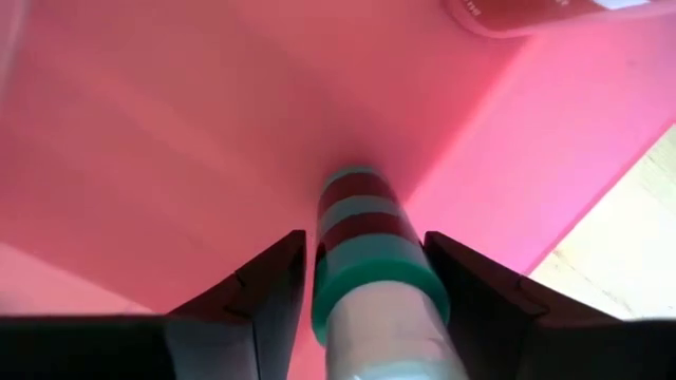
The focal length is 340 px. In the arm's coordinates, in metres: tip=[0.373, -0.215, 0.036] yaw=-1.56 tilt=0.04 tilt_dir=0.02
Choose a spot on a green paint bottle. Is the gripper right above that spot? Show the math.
Green paint bottle: pixel (364, 248)
Going straight down, the gripper lands at: (359, 195)
Gap right in the picture ≈ -0.004 m
Gap up in the picture ≈ 0.013 m, after correcting for the viewing angle (in raw pixels, the point is below the landing spot)
Picture right, in the arm's axes = (cos(yaw), sin(yaw)) = (cos(-1.56), sin(-1.56)) = (0.011, -1.000)
Picture up, in the arm's axes = (-sin(yaw), cos(yaw)) = (1.000, 0.011)
Move = gap right × picture right + gap up × picture up = -0.004 × (0.011, -1.000) + 0.013 × (1.000, 0.011) = (0.013, 0.004) m
New position = tip + move = (0.373, -0.215) + (0.013, 0.004) = (0.386, -0.211) m
Distance to move = √(0.013² + 0.004²) = 0.014 m
Lined up (within 0.02 m)? 0.014 < 0.02, so yes
